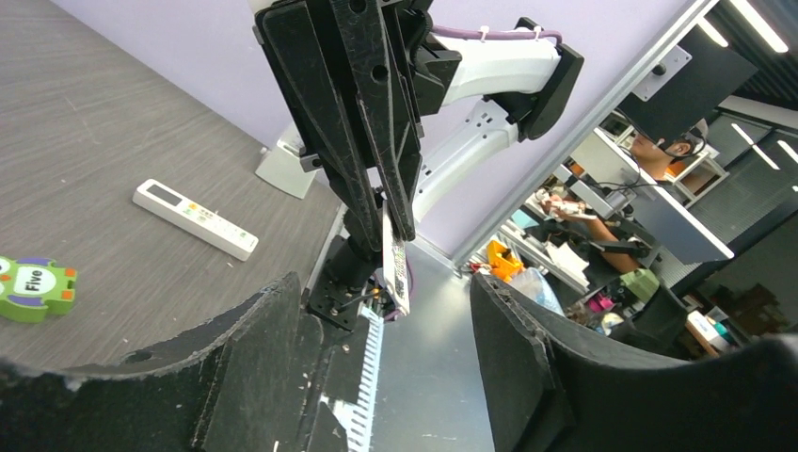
closest to fingertips? the green owl block at pixel (37,284) / the slim remote at pixel (156,197)
Reply in plain English.
It would be the green owl block.
